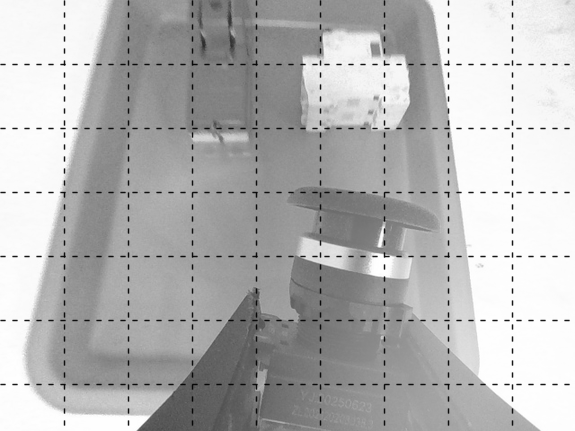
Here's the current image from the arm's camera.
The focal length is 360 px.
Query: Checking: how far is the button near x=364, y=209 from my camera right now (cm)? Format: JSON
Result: {"answer_cm": 7.7}
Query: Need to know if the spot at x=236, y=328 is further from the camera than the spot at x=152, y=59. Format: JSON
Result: {"answer": false}
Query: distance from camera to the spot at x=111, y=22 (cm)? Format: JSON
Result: {"answer_cm": 26.7}
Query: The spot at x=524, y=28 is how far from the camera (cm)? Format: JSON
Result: {"answer_cm": 33.8}
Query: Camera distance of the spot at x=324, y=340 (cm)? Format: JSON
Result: {"answer_cm": 7.8}
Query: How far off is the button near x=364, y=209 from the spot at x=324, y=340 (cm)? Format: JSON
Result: {"answer_cm": 3.0}
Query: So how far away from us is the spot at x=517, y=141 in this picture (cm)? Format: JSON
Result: {"answer_cm": 29.9}
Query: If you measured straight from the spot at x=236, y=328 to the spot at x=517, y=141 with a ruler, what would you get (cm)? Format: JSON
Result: {"answer_cm": 31.2}
